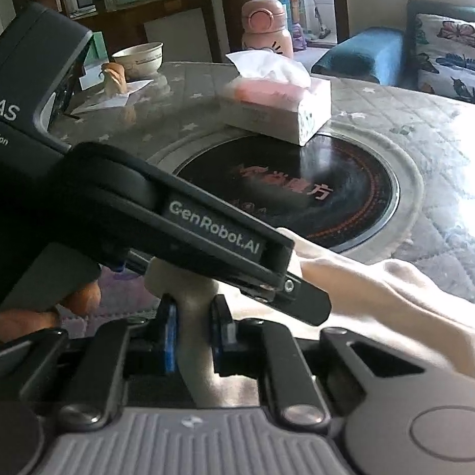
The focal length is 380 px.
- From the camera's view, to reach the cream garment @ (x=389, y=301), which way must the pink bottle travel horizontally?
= right
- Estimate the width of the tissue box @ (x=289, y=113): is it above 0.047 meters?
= Yes.
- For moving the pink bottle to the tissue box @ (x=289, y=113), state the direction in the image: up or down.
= down
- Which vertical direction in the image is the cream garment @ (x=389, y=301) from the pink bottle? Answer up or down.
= down
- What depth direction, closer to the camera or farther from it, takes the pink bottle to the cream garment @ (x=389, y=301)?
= closer
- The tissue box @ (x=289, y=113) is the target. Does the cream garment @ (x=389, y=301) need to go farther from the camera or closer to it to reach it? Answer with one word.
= farther
